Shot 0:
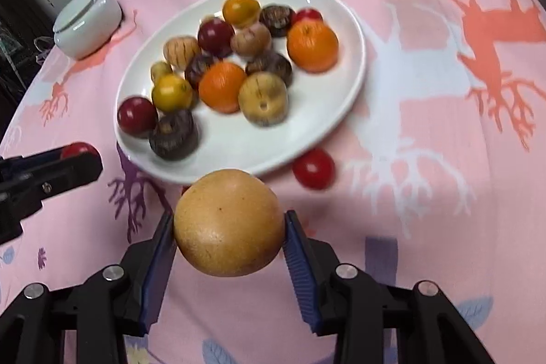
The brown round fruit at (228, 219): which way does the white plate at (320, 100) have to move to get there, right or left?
left
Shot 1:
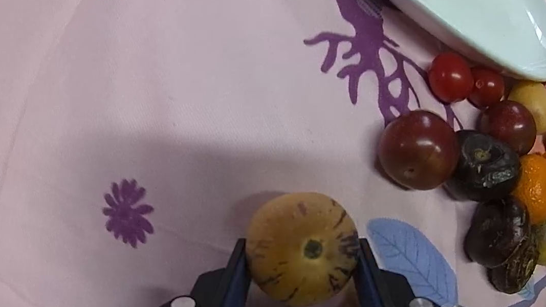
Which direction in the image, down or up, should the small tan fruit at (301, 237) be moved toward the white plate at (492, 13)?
up
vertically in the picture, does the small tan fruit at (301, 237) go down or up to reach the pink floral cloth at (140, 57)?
up
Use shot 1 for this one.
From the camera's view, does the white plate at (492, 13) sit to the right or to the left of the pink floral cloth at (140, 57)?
right
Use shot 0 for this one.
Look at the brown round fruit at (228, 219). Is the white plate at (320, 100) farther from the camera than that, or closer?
farther
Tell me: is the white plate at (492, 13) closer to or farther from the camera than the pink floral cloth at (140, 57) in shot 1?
farther
